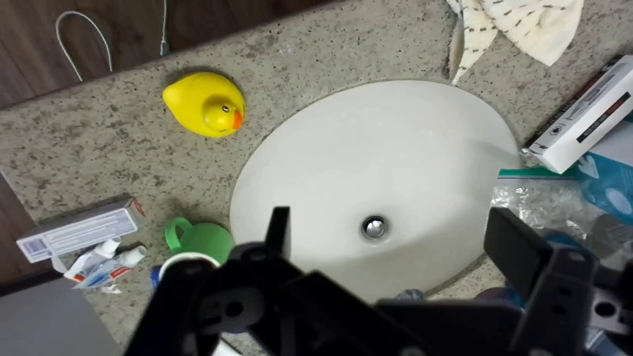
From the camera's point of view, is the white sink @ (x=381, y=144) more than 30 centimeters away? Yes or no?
yes

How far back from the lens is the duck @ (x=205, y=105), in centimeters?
40.0 centimeters from the camera.

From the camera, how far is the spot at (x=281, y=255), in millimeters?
Roughly 116 millimeters from the viewpoint.

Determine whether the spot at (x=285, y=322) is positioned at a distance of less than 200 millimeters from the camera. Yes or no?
yes

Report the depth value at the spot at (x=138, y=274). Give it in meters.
Looks like 0.525 meters.

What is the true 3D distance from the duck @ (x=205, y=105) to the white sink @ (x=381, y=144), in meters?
Approximately 0.237 meters.

